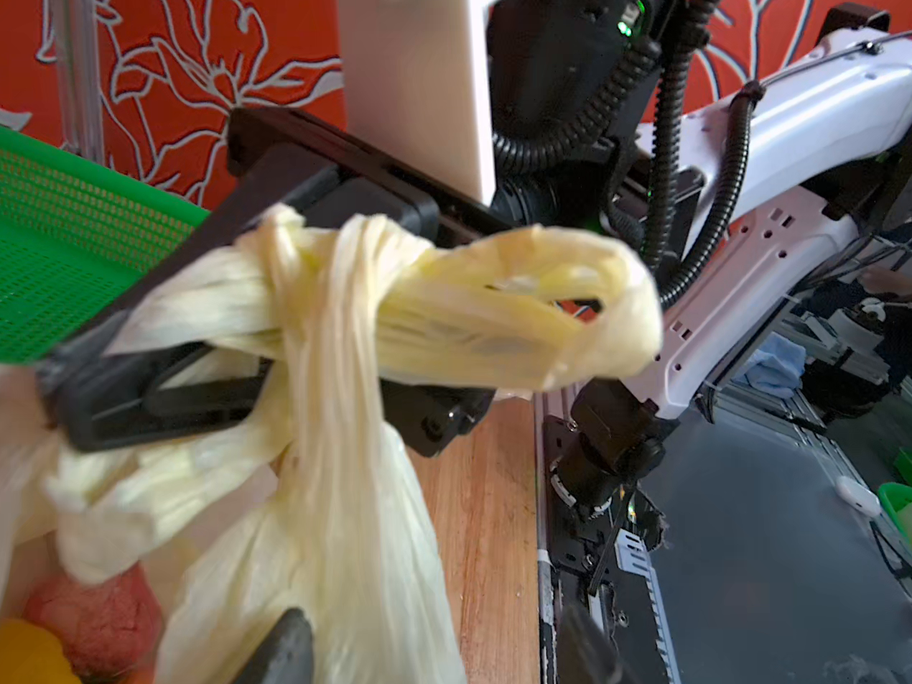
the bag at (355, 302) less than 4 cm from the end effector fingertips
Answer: No
